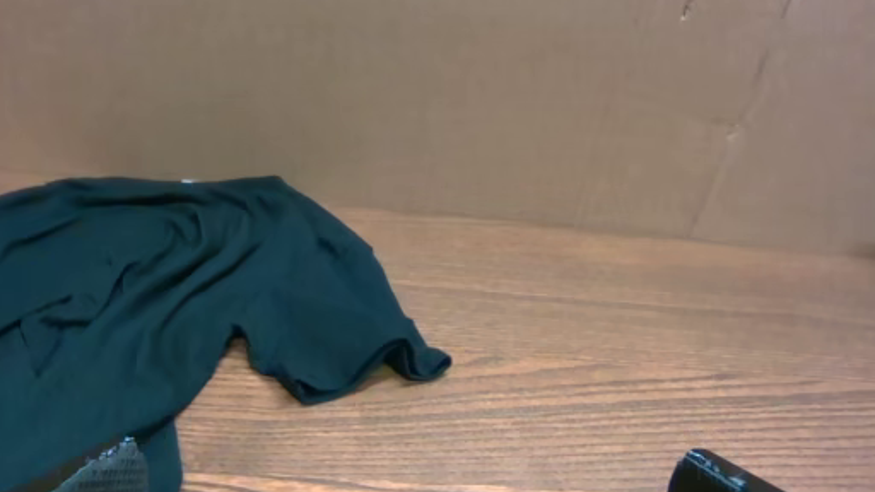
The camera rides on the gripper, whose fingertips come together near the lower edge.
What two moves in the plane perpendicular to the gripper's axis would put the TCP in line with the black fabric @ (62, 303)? Left: 236 millimetres / down: 109 millimetres
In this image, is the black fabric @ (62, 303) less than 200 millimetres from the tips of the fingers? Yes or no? No
